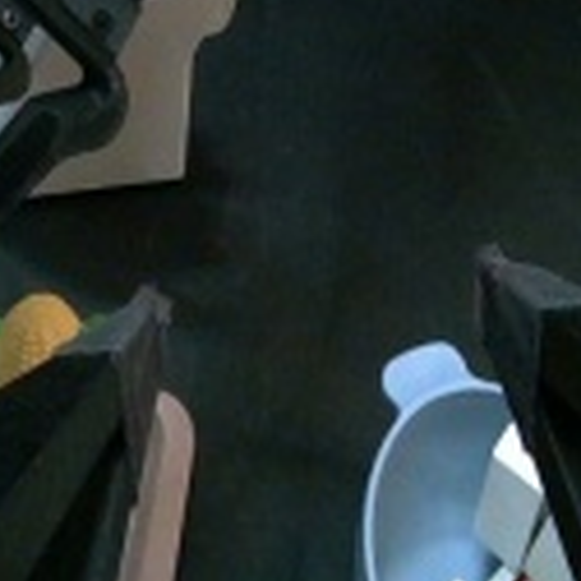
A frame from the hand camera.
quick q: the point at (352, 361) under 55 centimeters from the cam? yes
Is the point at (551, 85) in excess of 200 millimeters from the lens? yes
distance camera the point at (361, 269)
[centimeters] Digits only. 42.3
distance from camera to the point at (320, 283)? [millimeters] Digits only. 412
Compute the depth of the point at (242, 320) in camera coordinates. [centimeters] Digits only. 39.0
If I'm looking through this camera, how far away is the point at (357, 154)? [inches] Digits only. 18.6
